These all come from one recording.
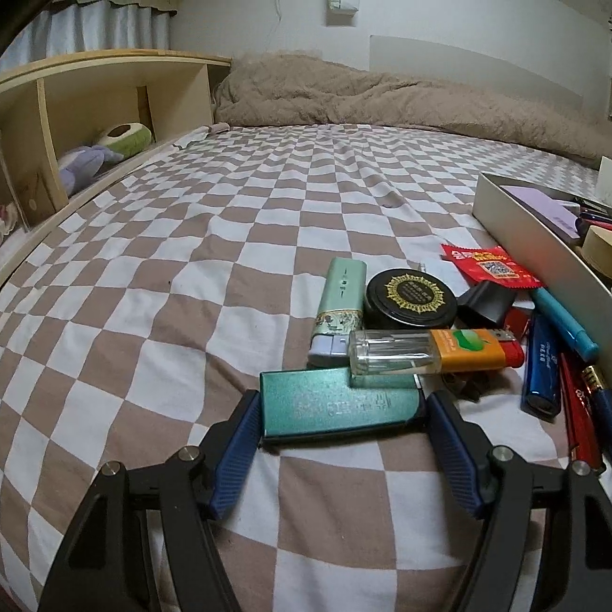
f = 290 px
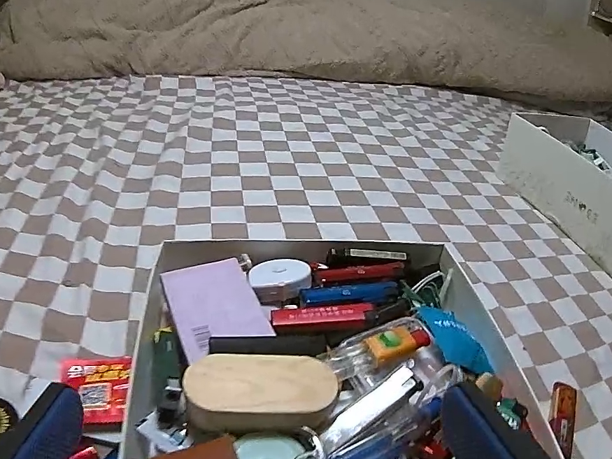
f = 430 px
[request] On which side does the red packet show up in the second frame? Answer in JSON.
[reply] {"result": "left"}
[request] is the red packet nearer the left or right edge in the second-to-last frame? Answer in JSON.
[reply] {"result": "right"}
